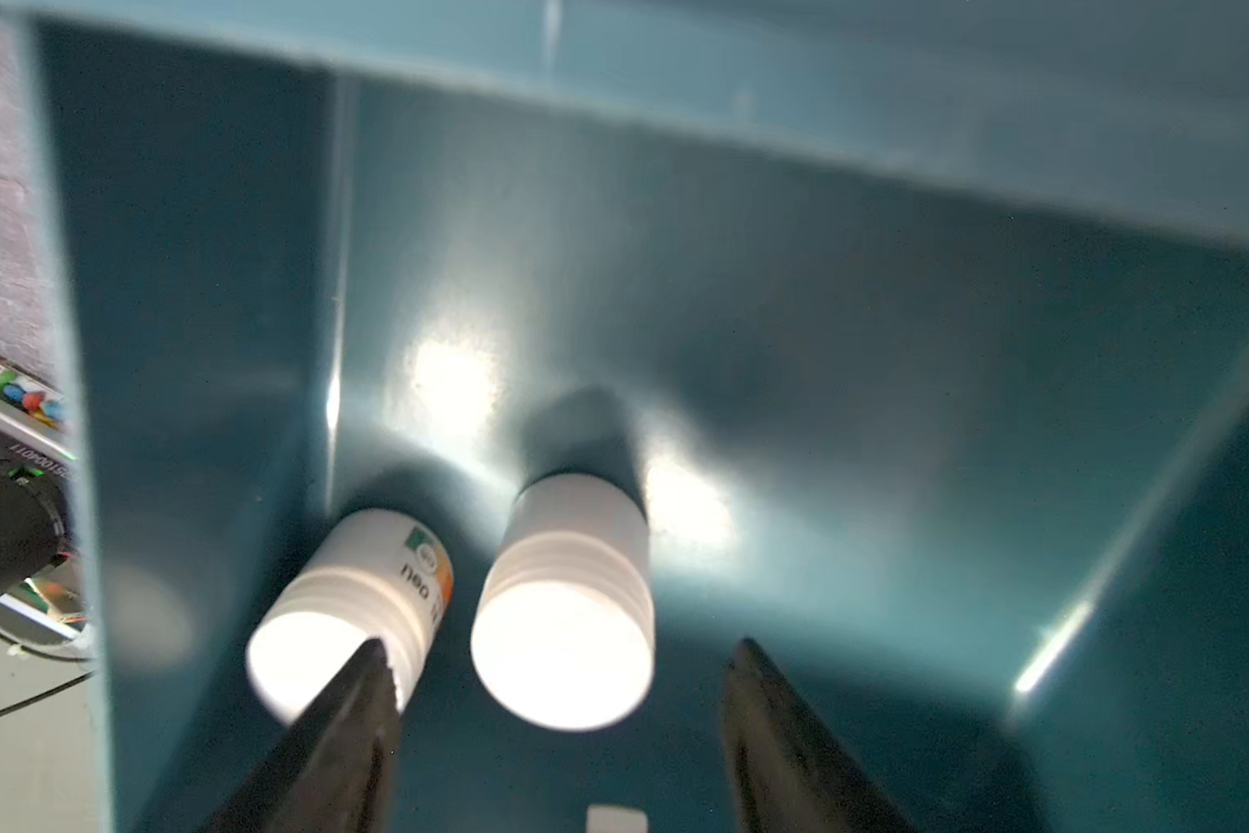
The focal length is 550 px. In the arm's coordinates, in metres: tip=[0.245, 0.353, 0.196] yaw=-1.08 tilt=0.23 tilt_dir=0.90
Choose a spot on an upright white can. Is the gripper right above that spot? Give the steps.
Upright white can: at (563, 607)
Where the gripper would land: (557, 641)
Offset right in the image ≈ 0.001 m
Offset up in the image ≈ 0.006 m
Image right, in the arm's axes = (cos(yaw), sin(yaw)) = (cos(-1.08), sin(-1.08)) = (0.471, -0.882)
Image up, in the arm's axes = (-sin(yaw), cos(yaw)) = (0.882, 0.471)
Move = offset right × image right + offset up × image up = 0.001 × (0.471, -0.882) + 0.006 × (0.882, 0.471) = (0.006, 0.002) m
Target = tip + move = (0.245, 0.353) + (0.006, 0.002) = (0.251, 0.355) m
Distance to move = √(0.006² + 0.002²) = 0.006 m
Lined up (within 0.02 m)? 0.006 < 0.02, so yes
